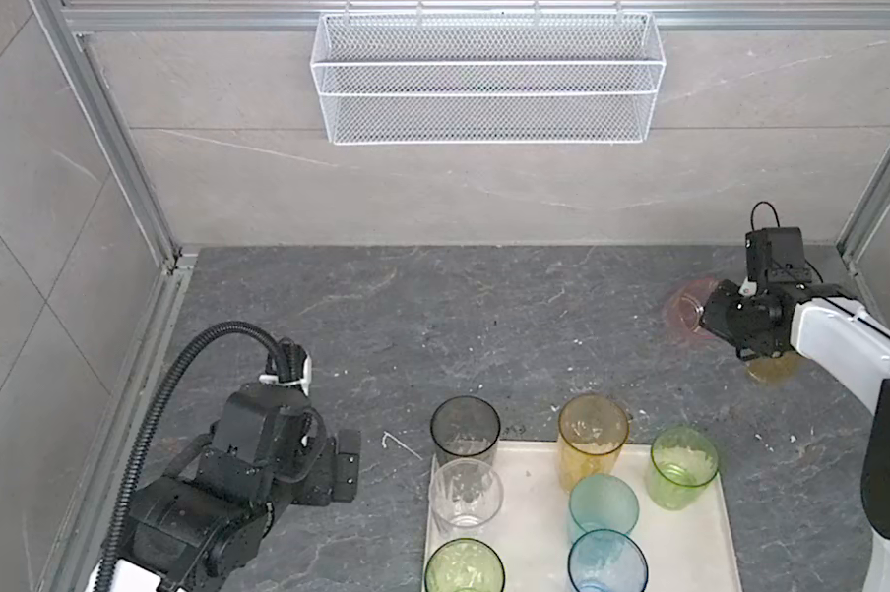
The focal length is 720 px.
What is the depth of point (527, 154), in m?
1.130
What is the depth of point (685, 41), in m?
0.994
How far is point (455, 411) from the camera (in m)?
0.851
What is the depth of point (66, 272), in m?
0.981
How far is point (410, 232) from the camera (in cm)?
125.0
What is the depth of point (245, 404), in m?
0.531
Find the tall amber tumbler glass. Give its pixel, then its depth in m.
(589, 446), 0.830 m
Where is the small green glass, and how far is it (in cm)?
(683, 459), 96.0 cm
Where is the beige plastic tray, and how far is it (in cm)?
(585, 570), 74.0 cm
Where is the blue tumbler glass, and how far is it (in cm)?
(603, 579), 85.7 cm
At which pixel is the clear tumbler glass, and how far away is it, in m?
(466, 493), 0.874 m
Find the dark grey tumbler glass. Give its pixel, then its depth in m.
(457, 421), 0.859 m
